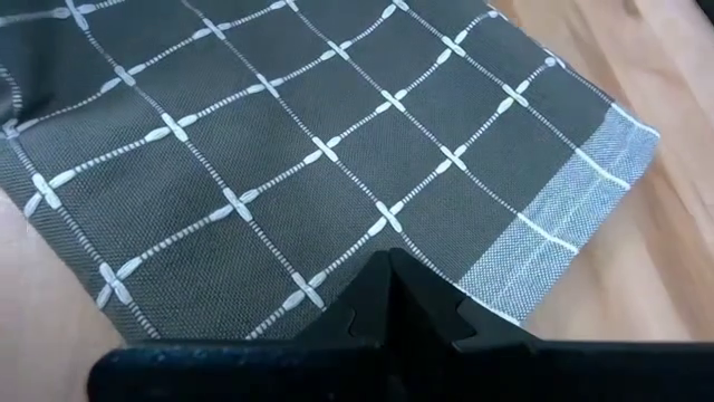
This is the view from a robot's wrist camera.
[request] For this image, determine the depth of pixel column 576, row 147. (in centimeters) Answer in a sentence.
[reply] From the lens, pixel column 576, row 147 is about 14.1 cm away.
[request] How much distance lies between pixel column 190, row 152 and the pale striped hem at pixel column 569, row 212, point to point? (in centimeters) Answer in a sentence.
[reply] The Euclidean distance from pixel column 190, row 152 to the pale striped hem at pixel column 569, row 212 measures 13.2 cm.
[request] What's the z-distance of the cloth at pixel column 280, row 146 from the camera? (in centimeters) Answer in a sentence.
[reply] The range from the camera to the cloth at pixel column 280, row 146 is 11.9 cm.
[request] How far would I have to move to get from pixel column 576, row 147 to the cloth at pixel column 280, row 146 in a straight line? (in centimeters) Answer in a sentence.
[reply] The segment joining pixel column 576, row 147 and the cloth at pixel column 280, row 146 has a length of 11.4 cm.
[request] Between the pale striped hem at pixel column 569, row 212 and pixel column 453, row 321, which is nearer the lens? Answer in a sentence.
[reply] Of pixel column 453, row 321 and the pale striped hem at pixel column 569, row 212, the camera is closer to pixel column 453, row 321.
